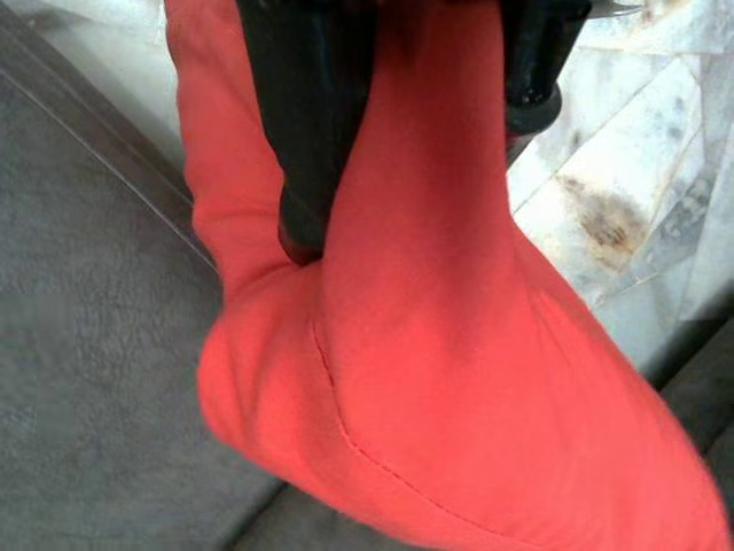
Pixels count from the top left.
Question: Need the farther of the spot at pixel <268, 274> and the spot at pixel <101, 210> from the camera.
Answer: the spot at pixel <101, 210>

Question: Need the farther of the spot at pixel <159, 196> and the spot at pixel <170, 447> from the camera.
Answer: the spot at pixel <159, 196>

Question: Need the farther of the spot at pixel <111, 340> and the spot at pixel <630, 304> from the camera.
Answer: the spot at pixel <630, 304>

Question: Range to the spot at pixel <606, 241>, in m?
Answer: approx. 0.865 m

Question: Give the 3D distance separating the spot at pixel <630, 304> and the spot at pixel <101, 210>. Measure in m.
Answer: approx. 0.974 m

